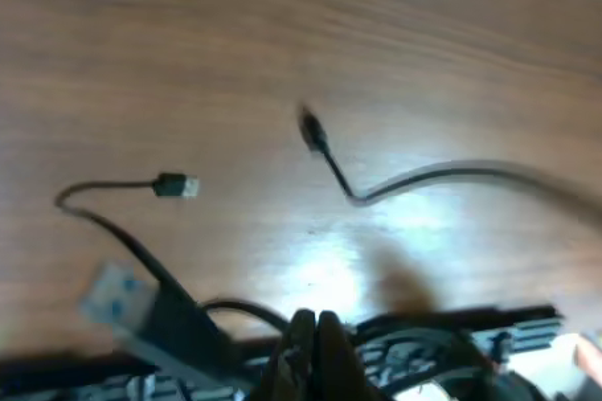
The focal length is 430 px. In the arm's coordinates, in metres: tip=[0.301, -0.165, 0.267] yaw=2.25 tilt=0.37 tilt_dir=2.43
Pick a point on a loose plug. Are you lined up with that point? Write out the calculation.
Loose plug: at (176, 185)
Going straight down, the gripper lands at: (199, 94)
Gap right in the picture ~ -0.025 m
Gap up in the picture ~ -0.076 m
Picture right, in the arm's axes = (cos(yaw), sin(yaw)) = (cos(2.25), sin(2.25)) = (-0.628, 0.778)
Picture up, in the arm's axes = (-sin(yaw), cos(yaw)) = (-0.778, -0.628)
Move = gap right * picture right + gap up * picture up = -0.025 * (-0.628, 0.778) + (-0.076) * (-0.778, -0.628) = (0.075, 0.028) m
New position = tip + move = (0.301, -0.165) + (0.075, 0.028) = (0.376, -0.137) m
Distance to move = sqrt(0.075**2 + 0.028**2) = 0.080 m
Lined up (within 0.02 m)? 0.080 >= 0.02, so no
